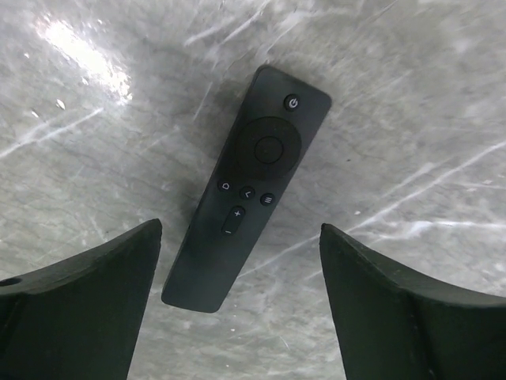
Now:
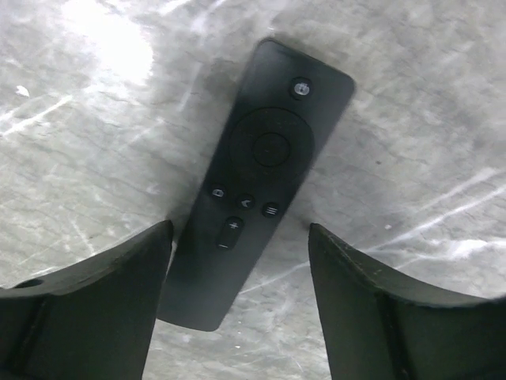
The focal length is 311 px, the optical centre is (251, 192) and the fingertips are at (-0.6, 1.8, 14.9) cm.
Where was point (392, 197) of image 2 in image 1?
[359, 188]
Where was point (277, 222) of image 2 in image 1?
[271, 211]
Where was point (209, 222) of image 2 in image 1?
[216, 211]
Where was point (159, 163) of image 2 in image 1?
[173, 164]
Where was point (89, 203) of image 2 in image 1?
[109, 201]
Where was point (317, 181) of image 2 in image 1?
[302, 176]
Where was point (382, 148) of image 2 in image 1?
[351, 148]
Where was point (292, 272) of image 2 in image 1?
[281, 256]
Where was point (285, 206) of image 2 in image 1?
[278, 196]
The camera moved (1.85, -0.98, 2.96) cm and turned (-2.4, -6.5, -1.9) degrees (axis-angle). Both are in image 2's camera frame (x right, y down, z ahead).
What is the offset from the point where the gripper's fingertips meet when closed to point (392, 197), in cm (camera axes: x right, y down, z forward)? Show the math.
Match in image 1: (359, 188)
Lens distortion: small
Without the rotation = (359, 188) rotated by (2.4, 6.5, 1.9) degrees = (401, 179)
Shift in y = 179 - 197 = -18 px
Pixels from centre = 179 - 192 = -13 px
Depth = (focal length · move down - pixels from centre · move ahead) / shift = (311 · (-0.98) - (-13) · 2.96) / (-18) = (-304.78 - (-38.48)) / (-18) = -266.3 / (-18) = 14.8 cm
Right of the camera = (x - centre x) · depth / focal length = (392 - 251) · 14.8 / 311 = 6.7 cm
Down from the camera = (y - centre y) · depth / focal length = (197 - 192) · 14.8 / 311 = 0.2 cm
From the fingertips = (right, down, depth) - fingertips = (6.7, 0.2, 14.8) - (-0.6, 1.8, 14.9) = (7.3, -1.6, -0.1) cm
Would closing now pinch that exact spot? no
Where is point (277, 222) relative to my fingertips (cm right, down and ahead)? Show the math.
Match in image 1: (271, 211)
Lens distortion: small
Without the rotation = (271, 211) rotated by (2.4, 6.5, 1.9) degrees = (306, 199)
Shift in x = 306 - 277 = 29 px
Pixels from centre = 306 - 251 = 55 px
Depth = (focal length · move right - pixels from centre · move ahead) / shift = (311 · 1.85 - 55 · 2.96) / 29 = (575.35 - 162.8) / 29 = 412.55 / 29 = 14.2 cm
Right of the camera = (x - centre x) · depth / focal length = (277 - 251) · 14.2 / 311 = 1.2 cm
Down from the camera = (y - centre y) · depth / focal length = (222 - 192) · 14.2 / 311 = 1.4 cm
From the fingertips = (right, down, depth) - fingertips = (1.2, 1.4, 14.2) - (-0.6, 1.8, 14.9) = (1.8, -0.4, -0.7) cm
Would closing now pinch that exact spot? yes
